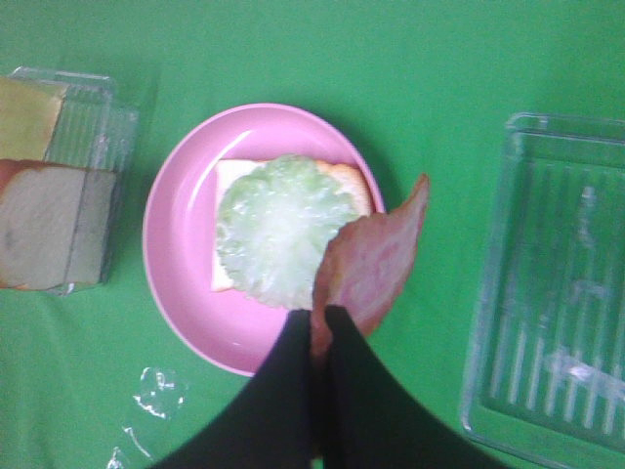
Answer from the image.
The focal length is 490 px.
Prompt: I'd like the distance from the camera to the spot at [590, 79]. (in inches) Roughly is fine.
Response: 13 inches

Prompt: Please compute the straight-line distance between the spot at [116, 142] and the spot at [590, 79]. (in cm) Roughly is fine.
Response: 39 centimeters

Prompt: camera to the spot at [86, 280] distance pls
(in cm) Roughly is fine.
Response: 45 centimeters

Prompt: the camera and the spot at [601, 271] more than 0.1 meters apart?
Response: Yes

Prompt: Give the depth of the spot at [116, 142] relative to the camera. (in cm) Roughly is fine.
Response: 46 centimeters

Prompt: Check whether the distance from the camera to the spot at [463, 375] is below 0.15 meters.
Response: No

